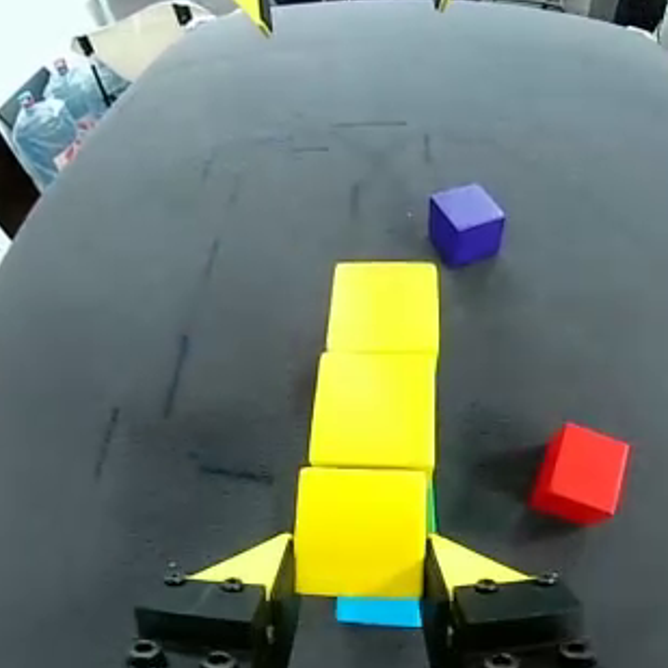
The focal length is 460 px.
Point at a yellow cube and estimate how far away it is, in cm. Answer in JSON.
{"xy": [364, 528], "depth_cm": 10.1}
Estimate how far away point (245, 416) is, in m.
0.215
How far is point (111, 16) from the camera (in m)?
1.823
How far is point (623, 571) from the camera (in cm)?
16.3
